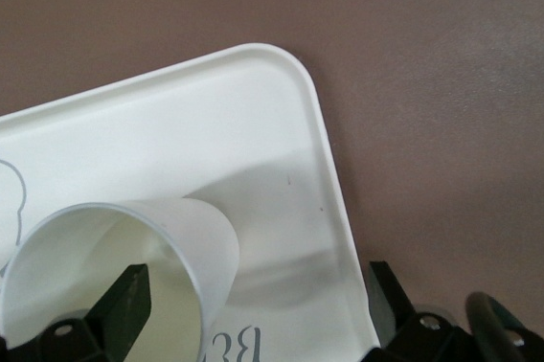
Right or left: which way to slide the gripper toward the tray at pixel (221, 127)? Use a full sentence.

The tray at pixel (221, 127) is positioned to the gripper's left.

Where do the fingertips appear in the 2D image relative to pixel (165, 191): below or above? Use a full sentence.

The fingertips appear below pixel (165, 191) in the 2D image.

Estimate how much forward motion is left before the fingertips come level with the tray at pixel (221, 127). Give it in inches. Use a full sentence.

The tray at pixel (221, 127) lies ahead of the gripper tips, along the gripper axis, by 1.9 inches.

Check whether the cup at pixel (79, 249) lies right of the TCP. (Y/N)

N.

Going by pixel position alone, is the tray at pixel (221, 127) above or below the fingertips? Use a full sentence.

In the camera image, the tray at pixel (221, 127) is above the fingertips.

